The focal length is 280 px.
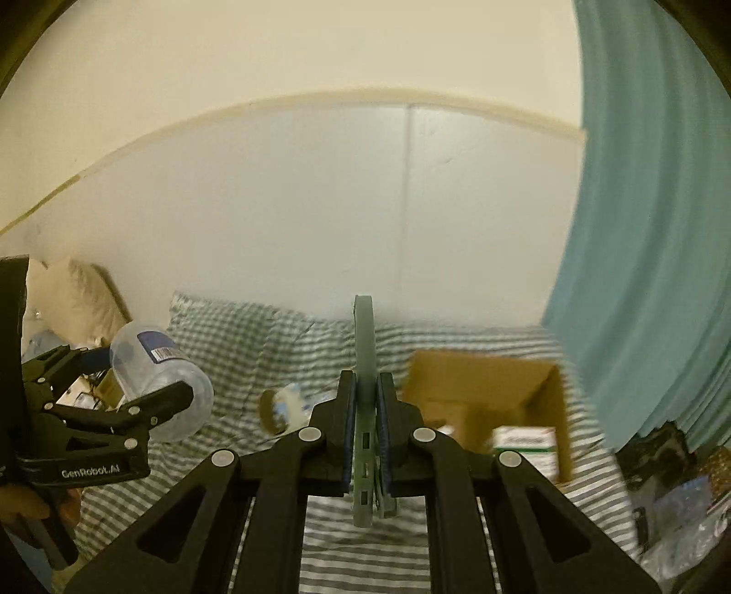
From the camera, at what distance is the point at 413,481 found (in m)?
0.066

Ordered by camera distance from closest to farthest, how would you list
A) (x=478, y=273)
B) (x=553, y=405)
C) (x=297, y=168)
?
(x=553, y=405), (x=297, y=168), (x=478, y=273)

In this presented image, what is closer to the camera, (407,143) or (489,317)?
(407,143)

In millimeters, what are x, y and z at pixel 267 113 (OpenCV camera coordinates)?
(-169, -330, 384)

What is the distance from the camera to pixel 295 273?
0.552m

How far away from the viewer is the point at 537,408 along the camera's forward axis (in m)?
0.352

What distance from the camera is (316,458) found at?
7.3cm

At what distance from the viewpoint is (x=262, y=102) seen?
372 mm

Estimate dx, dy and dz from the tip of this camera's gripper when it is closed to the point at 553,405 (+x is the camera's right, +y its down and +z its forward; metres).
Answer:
(0.250, 0.098, 0.171)

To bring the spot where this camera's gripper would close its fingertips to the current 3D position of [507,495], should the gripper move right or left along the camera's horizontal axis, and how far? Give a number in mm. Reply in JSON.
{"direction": "right", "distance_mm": 34}

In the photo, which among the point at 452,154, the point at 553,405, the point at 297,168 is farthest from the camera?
the point at 297,168

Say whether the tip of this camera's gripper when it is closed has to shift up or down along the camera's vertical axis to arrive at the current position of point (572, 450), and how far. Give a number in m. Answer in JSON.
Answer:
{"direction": "down", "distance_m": 0.130}

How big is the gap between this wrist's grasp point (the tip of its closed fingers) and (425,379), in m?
0.294

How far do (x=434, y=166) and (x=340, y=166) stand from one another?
154 millimetres

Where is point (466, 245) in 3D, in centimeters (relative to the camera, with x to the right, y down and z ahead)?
(17.8, -10.7, 47.4)

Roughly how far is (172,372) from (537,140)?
1.811 ft

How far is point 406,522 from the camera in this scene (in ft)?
0.842

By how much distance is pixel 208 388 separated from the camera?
159mm

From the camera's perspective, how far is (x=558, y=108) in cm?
30.7

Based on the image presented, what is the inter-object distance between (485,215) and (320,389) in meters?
0.414

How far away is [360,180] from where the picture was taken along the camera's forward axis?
1.443ft

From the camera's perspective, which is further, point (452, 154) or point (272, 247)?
point (272, 247)

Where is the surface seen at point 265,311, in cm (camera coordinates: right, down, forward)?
(-21.6, 1.4, 58.2)

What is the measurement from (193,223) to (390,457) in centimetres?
62.2

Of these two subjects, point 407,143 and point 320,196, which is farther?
point 320,196

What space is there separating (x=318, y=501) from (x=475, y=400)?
10.90 inches

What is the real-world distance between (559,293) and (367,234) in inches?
16.88
